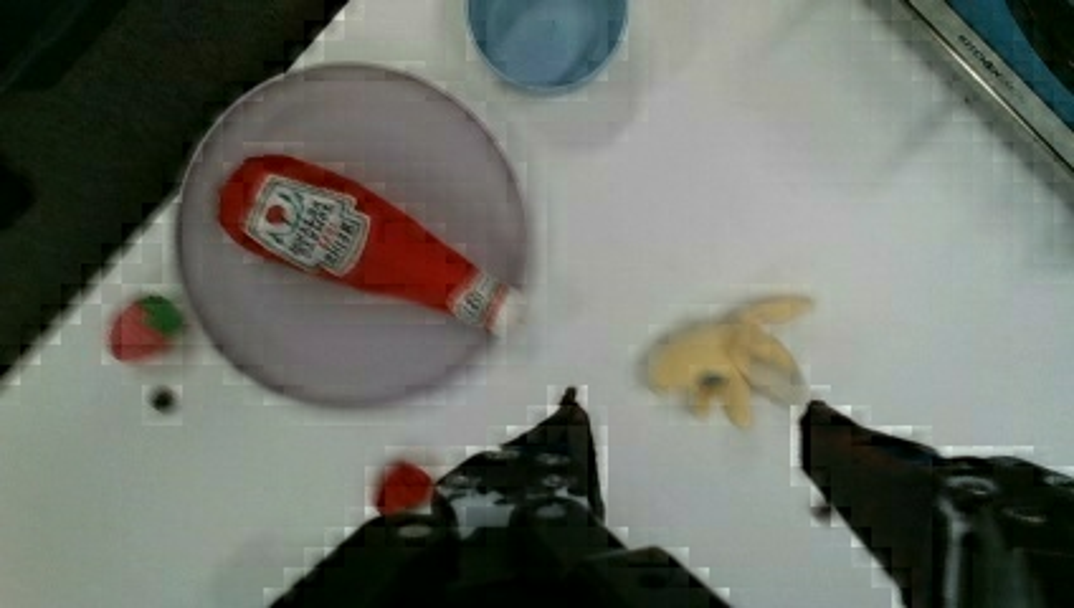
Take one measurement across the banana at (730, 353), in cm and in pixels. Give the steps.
Actual span ≈ 7.7 cm
Edges: (717, 315), (751, 411)
Span in pixels = √((751 - 717)² + (411 - 315)²) = 102 px
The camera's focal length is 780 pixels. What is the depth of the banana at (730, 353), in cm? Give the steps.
Depth = focal length · actual span / span in pixels = 780 · 7.7 / 102 = 58.9 cm
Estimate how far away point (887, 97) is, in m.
0.595
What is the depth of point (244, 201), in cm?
53.9
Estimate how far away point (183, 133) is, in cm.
125.2
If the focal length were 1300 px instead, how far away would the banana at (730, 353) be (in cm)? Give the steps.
Depth = focal length · actual span / span in pixels = 1300 · 7.7 / 102 = 98.1 cm
